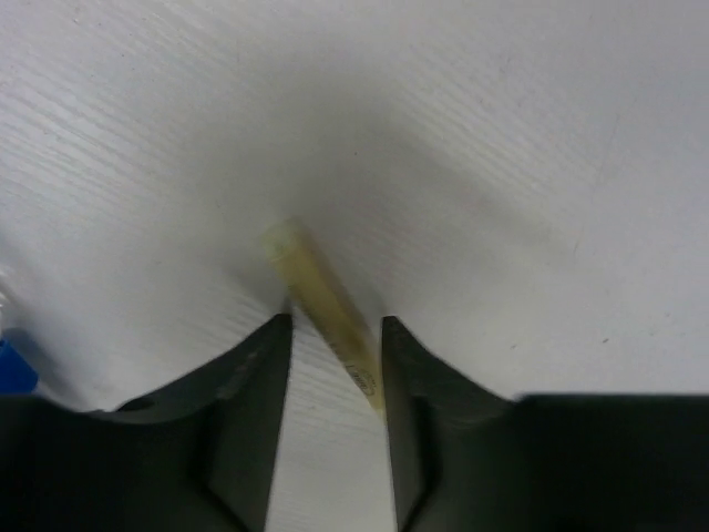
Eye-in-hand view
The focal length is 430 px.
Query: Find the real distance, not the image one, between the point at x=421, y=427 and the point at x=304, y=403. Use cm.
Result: Around 11.1 cm, point to point.
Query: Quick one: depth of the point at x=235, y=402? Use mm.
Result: It's 78 mm away.
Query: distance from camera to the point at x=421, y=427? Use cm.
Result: Roughly 6.5 cm.
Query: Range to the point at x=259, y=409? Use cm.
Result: I'd estimate 9.8 cm.
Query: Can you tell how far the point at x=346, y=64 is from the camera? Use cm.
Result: It's 10.8 cm away.
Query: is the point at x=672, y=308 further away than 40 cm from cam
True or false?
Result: False
